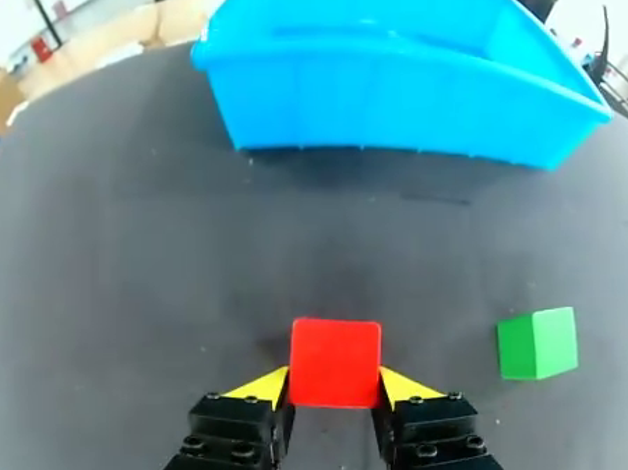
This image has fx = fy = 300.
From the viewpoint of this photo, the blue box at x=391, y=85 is 11.4 centimetres away.
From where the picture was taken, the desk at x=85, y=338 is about 11.6 centimetres away.
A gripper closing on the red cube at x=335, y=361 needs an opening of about 3.2 centimetres.
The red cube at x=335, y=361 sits 9.8 centimetres from the camera.
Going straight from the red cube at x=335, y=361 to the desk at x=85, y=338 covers 14.0 centimetres.
